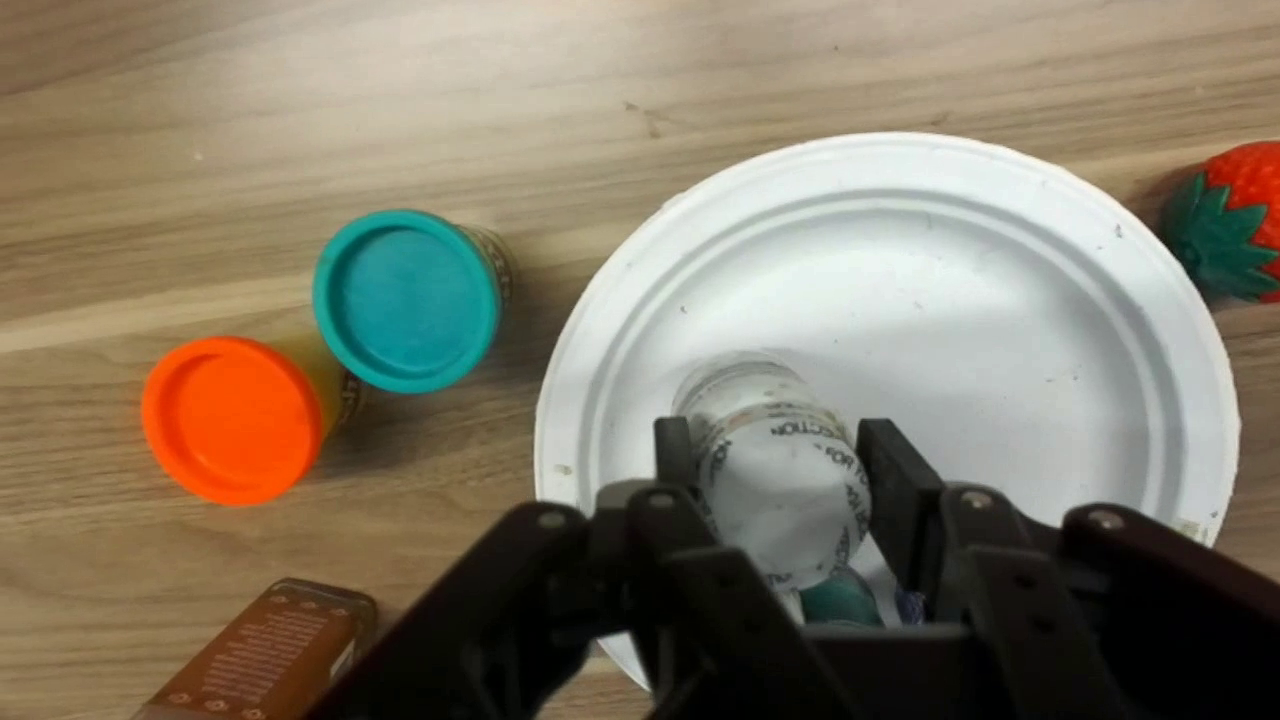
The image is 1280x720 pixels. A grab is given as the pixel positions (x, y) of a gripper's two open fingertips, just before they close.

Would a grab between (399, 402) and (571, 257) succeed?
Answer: Yes

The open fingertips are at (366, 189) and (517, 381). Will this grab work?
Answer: Yes

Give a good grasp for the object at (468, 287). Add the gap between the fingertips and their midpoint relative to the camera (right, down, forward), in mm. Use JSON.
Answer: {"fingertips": [[390, 176], [489, 393]], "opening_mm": 72, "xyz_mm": [-63, -24, 228]}

